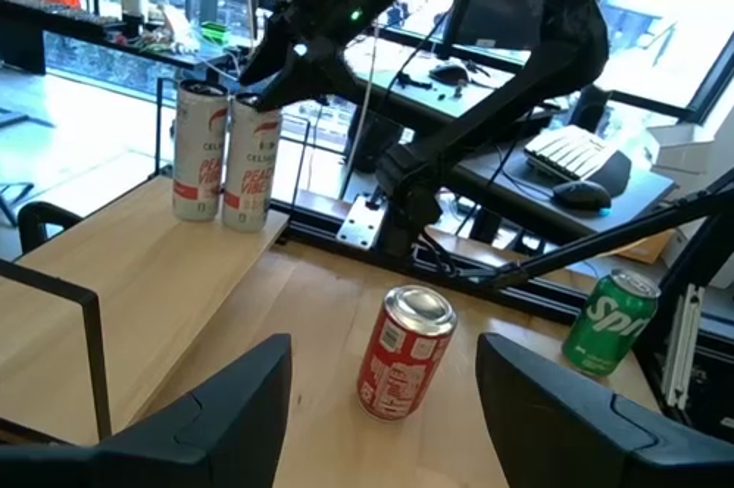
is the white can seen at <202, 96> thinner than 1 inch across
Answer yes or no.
No
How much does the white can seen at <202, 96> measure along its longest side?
It comes to about 6.3 inches.
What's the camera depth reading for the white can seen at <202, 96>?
The camera is 20.2 inches from the white can seen at <202, 96>.
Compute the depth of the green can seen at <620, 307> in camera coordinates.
Somewhere near 20.6 inches.
